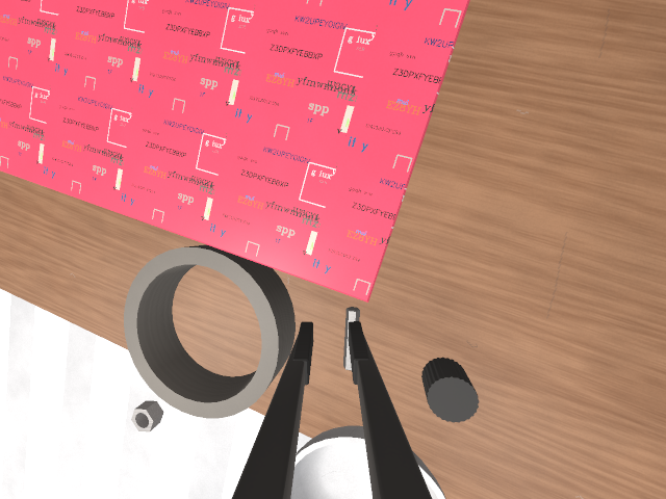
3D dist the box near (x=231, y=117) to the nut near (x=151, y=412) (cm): 19.4
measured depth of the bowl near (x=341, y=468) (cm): 14.6
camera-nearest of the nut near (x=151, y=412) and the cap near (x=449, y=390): cap
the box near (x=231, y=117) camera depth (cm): 10.7
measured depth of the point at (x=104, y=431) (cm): 18.9
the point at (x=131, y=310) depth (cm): 14.0
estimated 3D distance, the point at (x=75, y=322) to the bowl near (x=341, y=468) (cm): 20.9
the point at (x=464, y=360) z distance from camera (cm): 13.0
